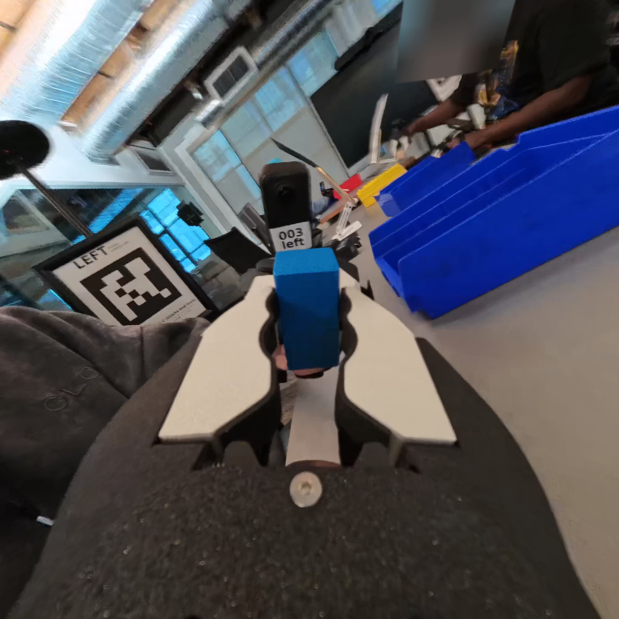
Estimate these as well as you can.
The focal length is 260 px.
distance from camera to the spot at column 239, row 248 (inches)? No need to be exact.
Relative to the camera, the spot at column 239, row 248 sits at a depth of 56 inches.

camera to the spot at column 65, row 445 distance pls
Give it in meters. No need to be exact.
In this image, the depth of the spot at column 65, row 445 is roughly 0.28 meters.

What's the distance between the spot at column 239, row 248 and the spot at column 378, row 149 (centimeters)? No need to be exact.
In the real scene, the spot at column 239, row 248 and the spot at column 378, row 149 are separated by 150 centimeters, point to point.

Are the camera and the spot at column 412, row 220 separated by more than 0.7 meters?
No

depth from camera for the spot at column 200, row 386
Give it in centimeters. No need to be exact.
From the lens, the spot at column 200, row 386 is about 7 centimeters away.

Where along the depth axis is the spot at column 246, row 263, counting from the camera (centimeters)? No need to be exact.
The depth of the spot at column 246, row 263 is 135 centimeters.

